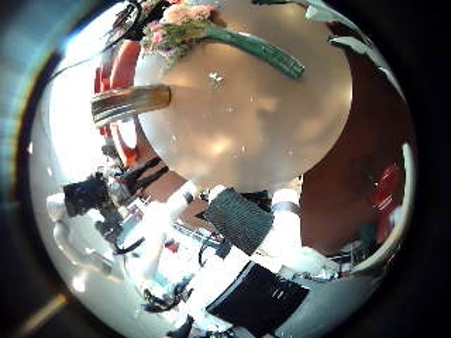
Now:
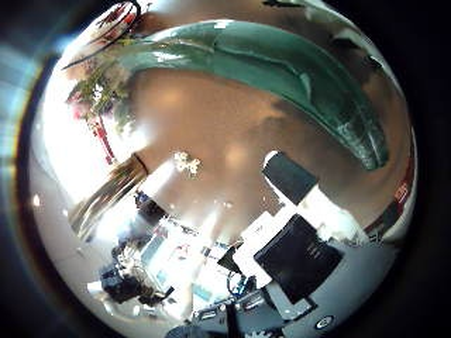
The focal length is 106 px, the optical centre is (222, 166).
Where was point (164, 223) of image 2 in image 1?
[140, 204]
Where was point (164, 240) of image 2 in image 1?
[139, 221]
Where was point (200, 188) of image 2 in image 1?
[215, 99]
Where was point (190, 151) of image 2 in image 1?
[219, 74]
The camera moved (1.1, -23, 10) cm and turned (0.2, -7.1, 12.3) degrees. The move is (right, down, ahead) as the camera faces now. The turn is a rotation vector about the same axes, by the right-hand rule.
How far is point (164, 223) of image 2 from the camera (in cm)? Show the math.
Match in image 1: (140, 204)
Lens distortion: too large to triangulate
Depth by eye ≈ 460.9 cm
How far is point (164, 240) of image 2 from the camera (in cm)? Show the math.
Match in image 1: (139, 221)
Lens distortion: too large to triangulate
Depth by eye ≈ 411.9 cm
